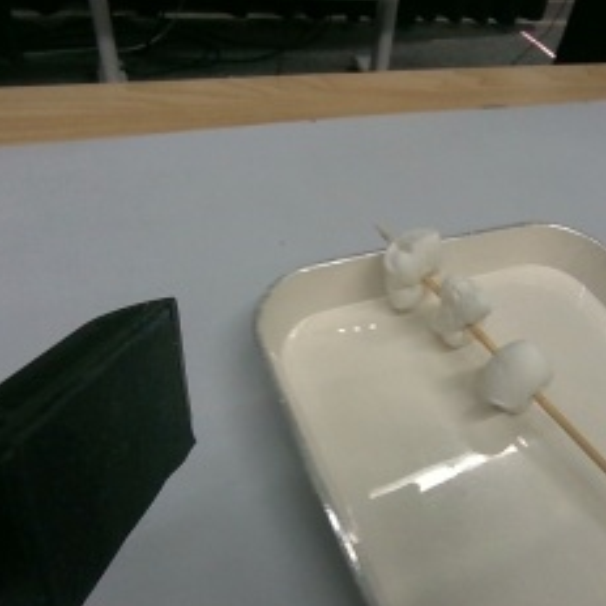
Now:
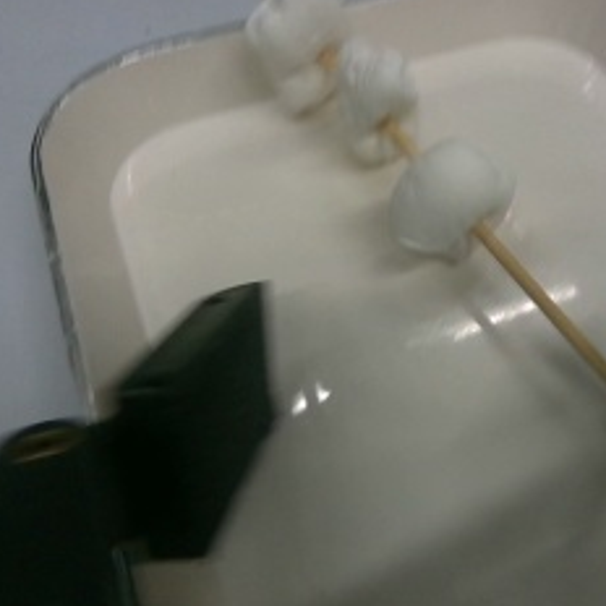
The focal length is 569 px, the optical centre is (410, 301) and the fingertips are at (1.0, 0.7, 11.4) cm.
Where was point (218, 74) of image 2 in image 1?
[349, 281]
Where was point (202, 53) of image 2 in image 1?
[344, 268]
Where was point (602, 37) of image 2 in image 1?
[586, 271]
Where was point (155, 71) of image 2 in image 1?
[315, 278]
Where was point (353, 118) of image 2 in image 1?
[454, 321]
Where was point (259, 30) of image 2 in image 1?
[394, 262]
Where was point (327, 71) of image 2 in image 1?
[427, 286]
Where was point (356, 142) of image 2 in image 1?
[450, 334]
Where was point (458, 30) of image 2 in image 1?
[499, 260]
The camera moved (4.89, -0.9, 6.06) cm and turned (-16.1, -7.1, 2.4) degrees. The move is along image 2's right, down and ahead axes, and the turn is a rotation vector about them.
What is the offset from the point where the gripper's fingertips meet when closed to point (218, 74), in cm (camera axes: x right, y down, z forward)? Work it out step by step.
In image 1: (349, 281)
Lens distortion: small
Corrected for the turn = (349, 281) rotated by (16.1, 7.1, -2.4) degrees = (415, 117)
Disparity in x = 415 - 218 = 197 px
Pixels from centre = 415 - 410 = 5 px
Depth = (focal length * move right - pixels from centre * move ahead) / disparity = (569 * 4.89 - 5 * 6.06) / 197 = (2782.41 - 30.3) / 197 = 2752.11 / 197 = 14.0 cm
Right of the camera = (x - centre x) * depth / focal length = (218 - 410) * 14.0 / 569 = -4.7 cm
Down from the camera = (y - centre y) * depth / focal length = (74 - 301) * 14.0 / 569 = -5.6 cm
From the fingertips = (right, down, depth) - fingertips = (-4.7, -5.6, 14.0) - (1.0, 0.7, 11.4) = (-5.7, -6.3, 2.6) cm
Between the fingers? no
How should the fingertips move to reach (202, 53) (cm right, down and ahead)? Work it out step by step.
In image 1: (344, 268)
Lens distortion: small
Corrected for the turn = (344, 268) rotated by (16.1, 7.1, -2.4) degrees = (409, 103)
Disparity in x = 409 - 202 = 207 px
Pixels from centre = 409 - 410 = -1 px
Depth = (focal length * move right - pixels from centre * move ahead) / disparity = (569 * 4.89 - (-1) * 6.06) / 207 = (2782.41 - (-6.06)) / 207 = 2788.47 / 207 = 13.5 cm
Right of the camera = (x - centre x) * depth / focal length = (202 - 410) * 13.5 / 569 = -4.9 cm
Down from the camera = (y - centre y) * depth / focal length = (53 - 301) * 13.5 / 569 = -5.9 cm
From the fingertips = (right, down, depth) - fingertips = (-4.9, -5.9, 13.5) - (1.0, 0.7, 11.4) = (-5.9, -6.6, 2.1) cm
Between the fingers? no
